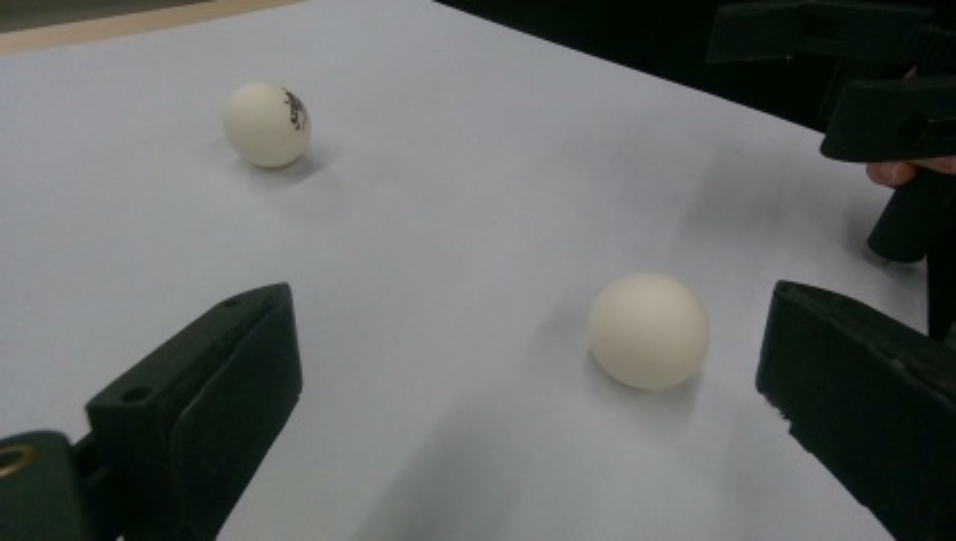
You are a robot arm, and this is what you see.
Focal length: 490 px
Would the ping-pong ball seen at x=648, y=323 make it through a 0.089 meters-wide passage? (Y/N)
Y
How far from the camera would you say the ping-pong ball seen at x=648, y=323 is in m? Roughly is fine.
0.15 meters
